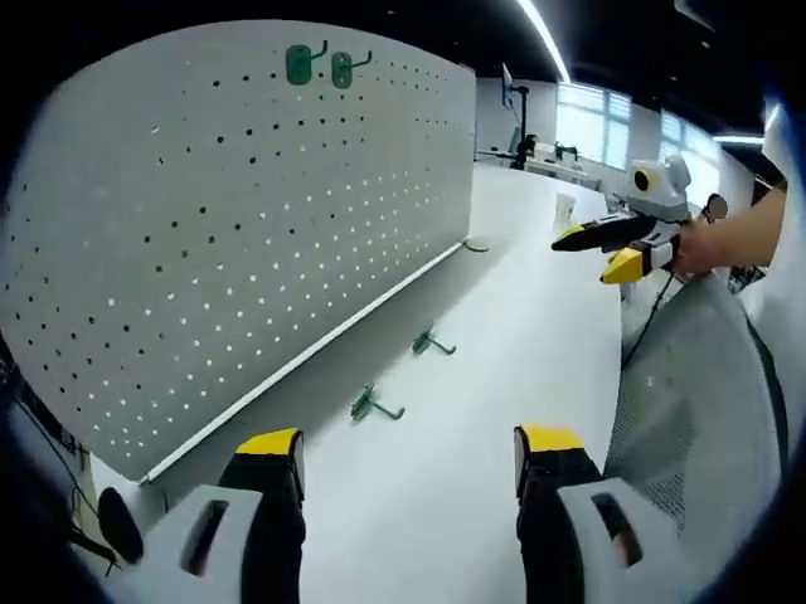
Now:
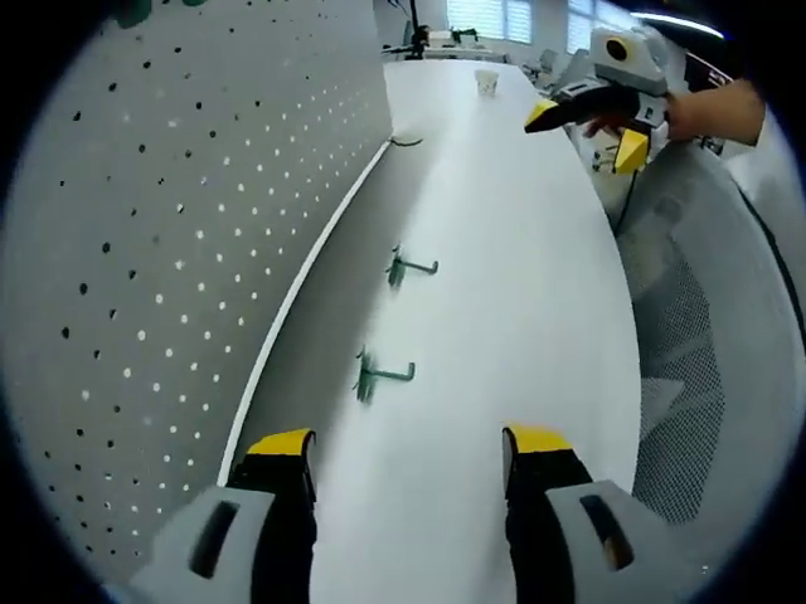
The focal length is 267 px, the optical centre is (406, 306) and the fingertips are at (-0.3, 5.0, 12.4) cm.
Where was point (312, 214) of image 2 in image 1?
[366, 287]
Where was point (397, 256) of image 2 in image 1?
[427, 332]
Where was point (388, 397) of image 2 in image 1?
[375, 425]
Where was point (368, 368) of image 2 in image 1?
[370, 398]
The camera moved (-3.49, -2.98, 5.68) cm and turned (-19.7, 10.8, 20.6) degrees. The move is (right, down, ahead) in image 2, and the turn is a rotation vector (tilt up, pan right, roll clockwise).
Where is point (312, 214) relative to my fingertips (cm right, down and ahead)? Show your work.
In image 1: (366, 287)
Lens distortion: too large to triangulate
Estimated depth: about 26.4 cm
Right of the camera: about -10.1 cm
Down from the camera: about -10.0 cm
From the fingertips = (right, down, depth) - fingertips = (-10.1, -10.0, 26.4) - (-0.3, 5.0, 12.4) = (-9.8, -15.0, 14.0) cm
Would the fingertips close on that exact spot? no
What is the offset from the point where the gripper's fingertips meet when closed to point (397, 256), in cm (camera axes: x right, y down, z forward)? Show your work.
In image 1: (427, 332)
Lens distortion: small
Corrected for the turn = (427, 332) rotated by (19.7, -10.8, -20.6) degrees = (368, 240)
Parallax in x = 368 - 397 = -29 px
Pixels from centre = 368 - 406 = -38 px
Depth = (focal length * move right - pixels from centre * move ahead) / parallax = (267 * (-3.49) - (-38) * 5.68) / (-29) = (-931.83 - (-215.84)) / (-29) = -715.99 / (-29) = 24.7 cm
Right of the camera: about -0.9 cm
Down from the camera: about -4.8 cm
From the fingertips = (right, down, depth) - fingertips = (-0.9, -4.8, 24.7) - (-0.3, 5.0, 12.4) = (-0.6, -9.8, 12.3) cm
Would the fingertips close on that exact spot? no
